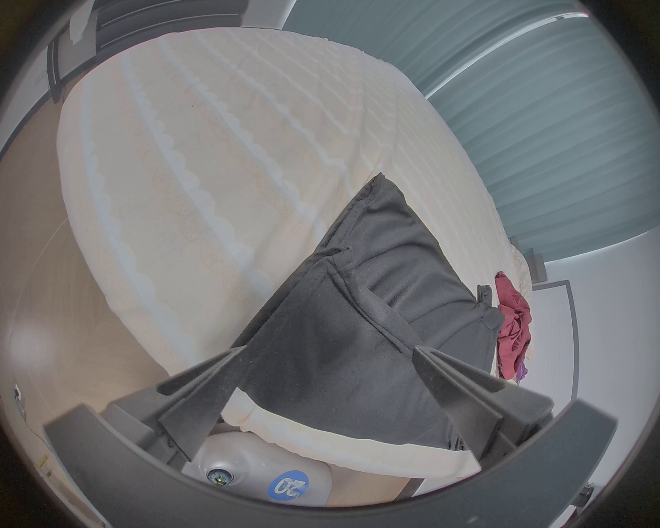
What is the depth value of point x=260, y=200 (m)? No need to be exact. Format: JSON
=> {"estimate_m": 0.15}
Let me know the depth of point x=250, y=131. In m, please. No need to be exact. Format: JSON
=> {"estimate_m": 0.16}
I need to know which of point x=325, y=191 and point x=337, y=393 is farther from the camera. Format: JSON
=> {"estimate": "point x=325, y=191"}
